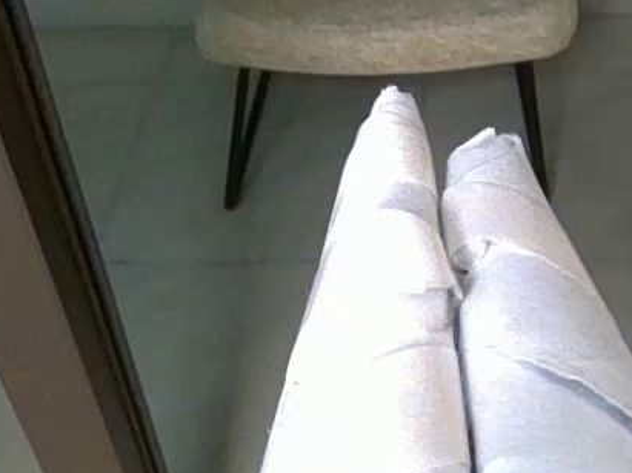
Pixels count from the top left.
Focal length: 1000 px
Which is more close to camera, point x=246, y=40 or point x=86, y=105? point x=246, y=40
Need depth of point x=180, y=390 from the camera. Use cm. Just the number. 148
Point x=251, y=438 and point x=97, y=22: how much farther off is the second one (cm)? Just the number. 76
